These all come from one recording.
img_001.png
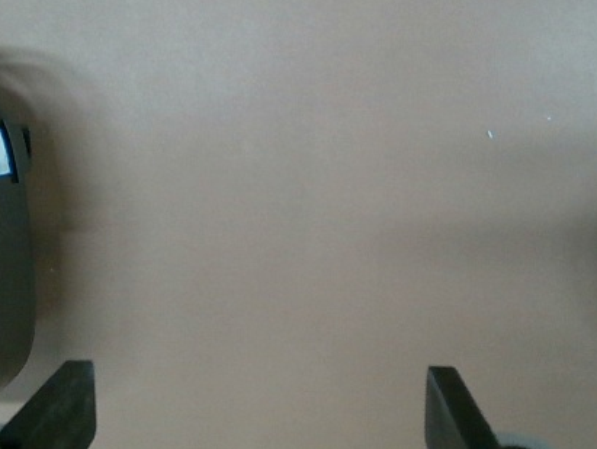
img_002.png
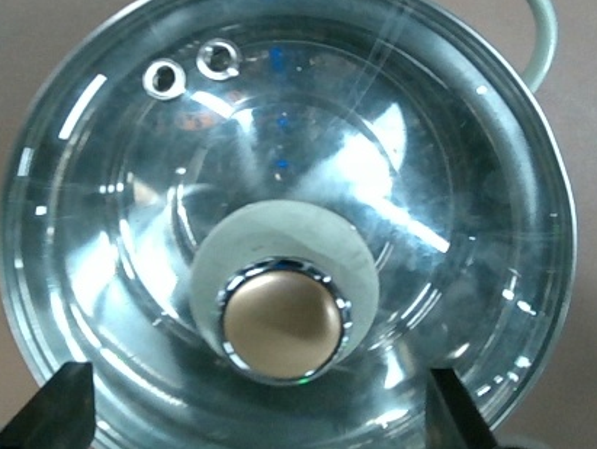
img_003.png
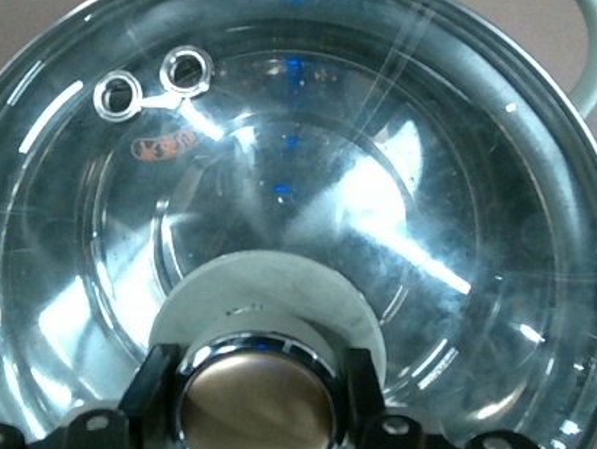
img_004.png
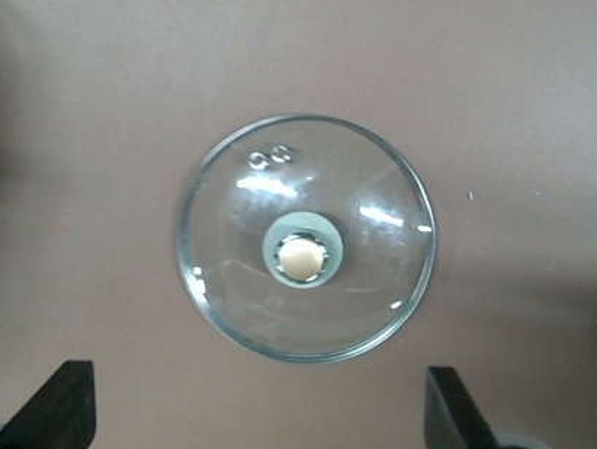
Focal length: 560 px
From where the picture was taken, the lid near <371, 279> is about 54.4 cm away.
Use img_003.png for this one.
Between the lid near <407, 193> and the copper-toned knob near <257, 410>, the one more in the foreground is the copper-toned knob.
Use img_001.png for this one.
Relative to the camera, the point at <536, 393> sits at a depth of 64.1 cm.
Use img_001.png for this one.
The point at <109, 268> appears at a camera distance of 64.8 cm.
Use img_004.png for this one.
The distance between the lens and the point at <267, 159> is 52.2 cm.
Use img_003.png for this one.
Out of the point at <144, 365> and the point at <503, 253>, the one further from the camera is the point at <503, 253>.
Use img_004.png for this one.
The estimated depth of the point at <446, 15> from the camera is 48.6 cm.
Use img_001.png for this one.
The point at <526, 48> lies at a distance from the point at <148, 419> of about 59.4 cm.
